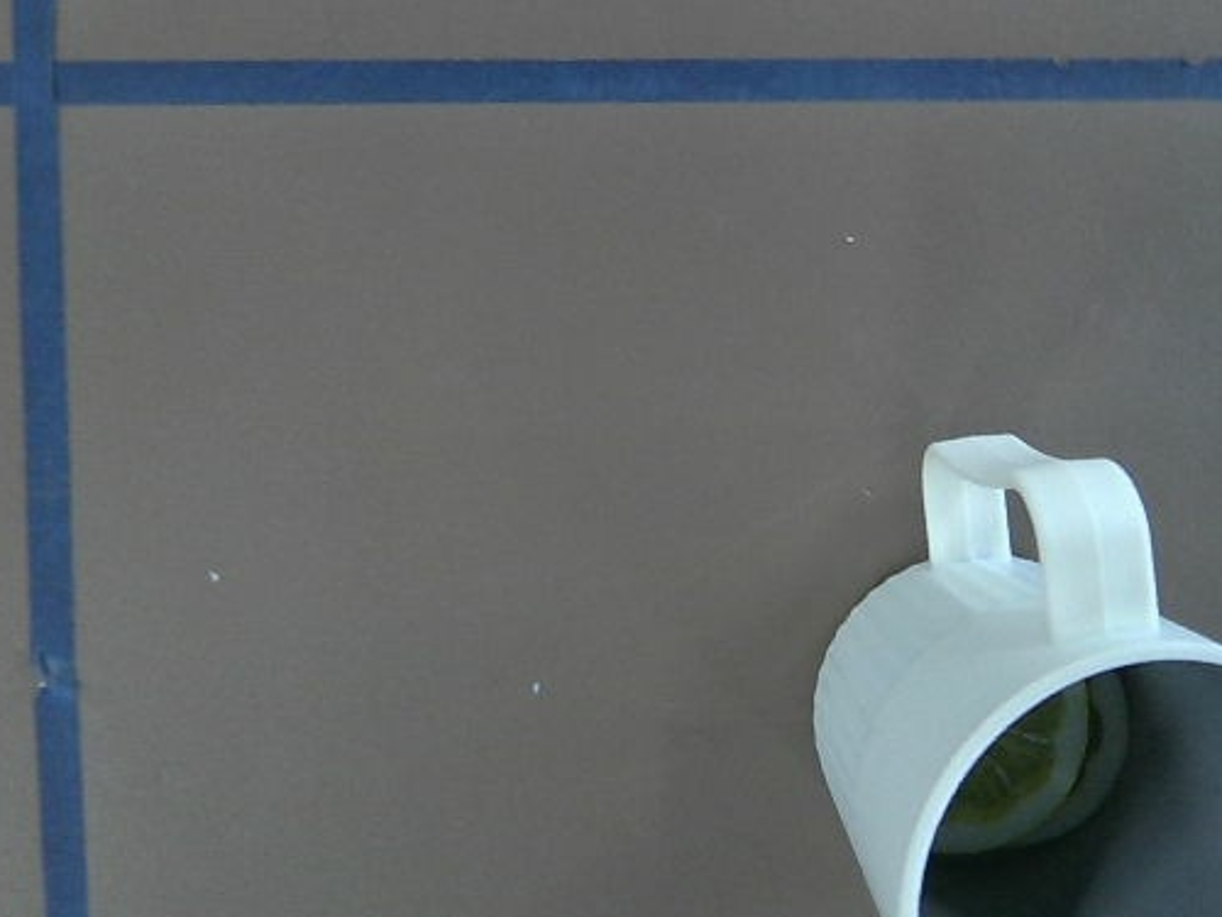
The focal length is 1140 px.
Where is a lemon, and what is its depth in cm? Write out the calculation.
Pixel: (1025, 773)
Edges: (959, 852), (1089, 703)
Span in the image = √((1089 - 959)² + (852 - 703)²) = 198 px
Real span ≈ 4.5 cm
Depth = focal length · real span / span in the image = 1140 · 4.5 / 198 = 25.9 cm
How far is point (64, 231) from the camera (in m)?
0.25
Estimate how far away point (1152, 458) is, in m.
0.27
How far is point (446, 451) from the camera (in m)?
0.26
